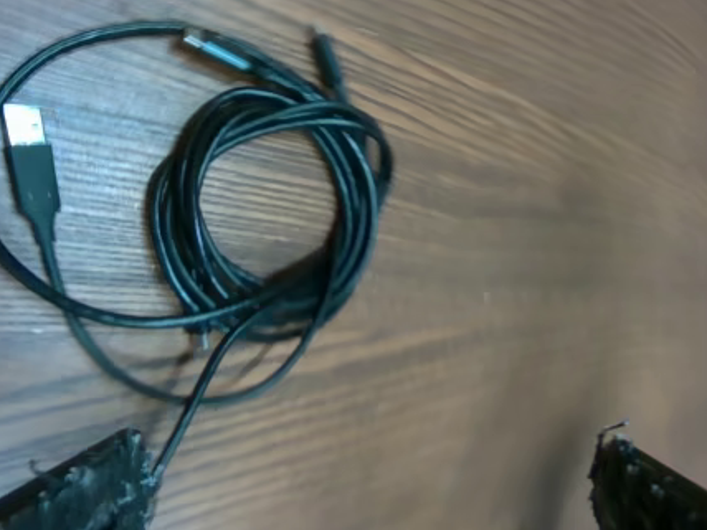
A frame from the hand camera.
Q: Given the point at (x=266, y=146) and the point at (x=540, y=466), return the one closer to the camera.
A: The point at (x=266, y=146).
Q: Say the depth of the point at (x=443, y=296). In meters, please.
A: 0.335 m.
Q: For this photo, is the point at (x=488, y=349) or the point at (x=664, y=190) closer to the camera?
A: The point at (x=488, y=349).
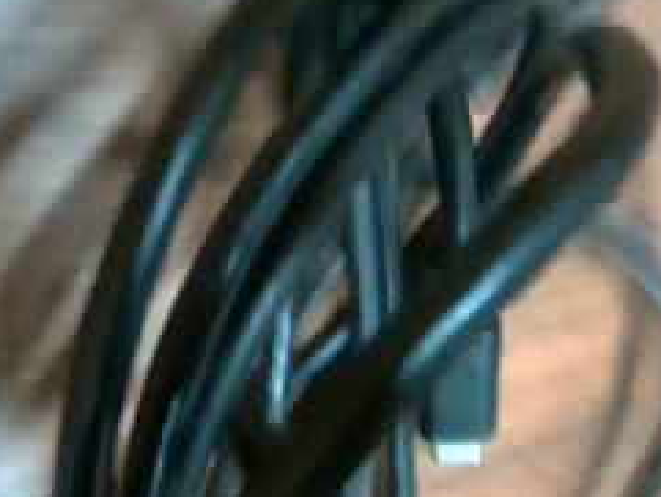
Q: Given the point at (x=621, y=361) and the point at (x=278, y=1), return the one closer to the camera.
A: The point at (x=278, y=1).
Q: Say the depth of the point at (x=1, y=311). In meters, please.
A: 0.117 m.
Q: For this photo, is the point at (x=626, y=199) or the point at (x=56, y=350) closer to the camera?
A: The point at (x=56, y=350).
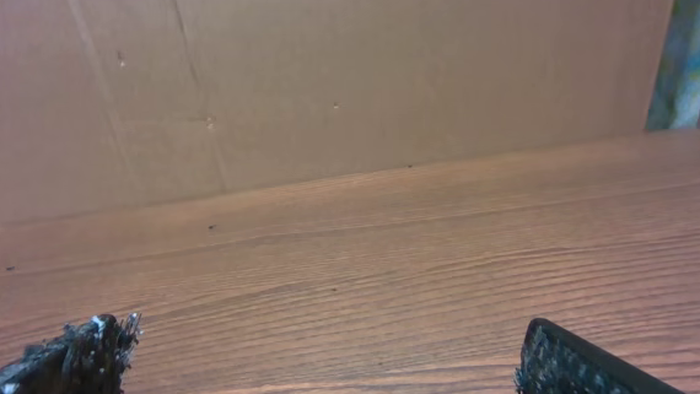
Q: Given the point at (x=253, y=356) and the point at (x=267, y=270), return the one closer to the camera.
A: The point at (x=253, y=356).
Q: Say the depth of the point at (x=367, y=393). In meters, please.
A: 0.287 m.
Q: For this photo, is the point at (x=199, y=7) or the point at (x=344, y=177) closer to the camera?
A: The point at (x=199, y=7).
